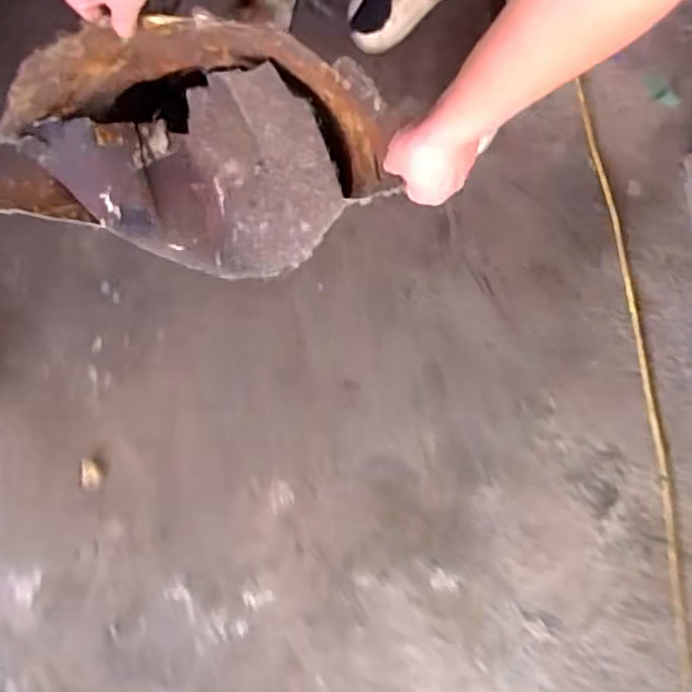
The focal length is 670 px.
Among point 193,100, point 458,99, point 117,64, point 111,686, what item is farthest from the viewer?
point 111,686

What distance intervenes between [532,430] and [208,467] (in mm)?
485

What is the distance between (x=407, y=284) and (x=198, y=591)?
0.54m

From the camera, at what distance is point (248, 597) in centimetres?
100.9

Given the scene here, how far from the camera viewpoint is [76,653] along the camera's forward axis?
99.9 centimetres

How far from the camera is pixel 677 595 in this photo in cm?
98.0

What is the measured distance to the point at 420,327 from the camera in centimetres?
102.7

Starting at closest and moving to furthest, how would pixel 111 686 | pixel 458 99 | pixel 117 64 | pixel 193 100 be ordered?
pixel 458 99, pixel 117 64, pixel 193 100, pixel 111 686

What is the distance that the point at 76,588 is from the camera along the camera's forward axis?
101.5 cm

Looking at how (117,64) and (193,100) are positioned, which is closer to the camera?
(117,64)

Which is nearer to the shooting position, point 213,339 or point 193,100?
point 193,100

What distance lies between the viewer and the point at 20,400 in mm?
1048

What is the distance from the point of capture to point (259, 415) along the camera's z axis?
103.4 cm

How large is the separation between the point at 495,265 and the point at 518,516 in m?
0.38

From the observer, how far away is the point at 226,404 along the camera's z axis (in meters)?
1.04

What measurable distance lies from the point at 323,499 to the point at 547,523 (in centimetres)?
33.4

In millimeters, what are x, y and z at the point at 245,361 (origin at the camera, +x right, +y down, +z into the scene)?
(-155, 20, 1048)

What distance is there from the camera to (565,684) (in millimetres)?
988

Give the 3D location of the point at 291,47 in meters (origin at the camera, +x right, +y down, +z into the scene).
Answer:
(-0.050, -0.277, 0.589)

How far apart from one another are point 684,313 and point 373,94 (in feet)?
2.26

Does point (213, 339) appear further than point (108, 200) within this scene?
Yes

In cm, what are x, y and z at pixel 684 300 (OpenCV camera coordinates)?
(53.2, -7.4, 102.5)

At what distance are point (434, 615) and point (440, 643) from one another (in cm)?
3.6
